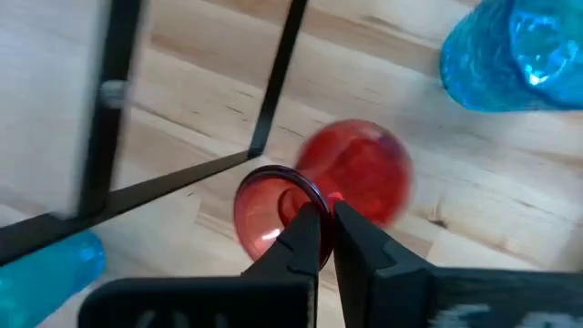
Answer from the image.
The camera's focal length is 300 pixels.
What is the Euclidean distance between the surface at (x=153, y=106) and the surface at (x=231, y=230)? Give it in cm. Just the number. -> 11.4
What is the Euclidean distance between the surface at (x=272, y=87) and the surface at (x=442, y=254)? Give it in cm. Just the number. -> 16.5
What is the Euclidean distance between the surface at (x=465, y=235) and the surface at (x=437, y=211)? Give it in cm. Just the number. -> 2.4
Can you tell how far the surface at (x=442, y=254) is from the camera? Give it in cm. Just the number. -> 20.3
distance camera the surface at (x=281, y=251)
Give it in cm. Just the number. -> 6.8
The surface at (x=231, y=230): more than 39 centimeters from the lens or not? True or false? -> False
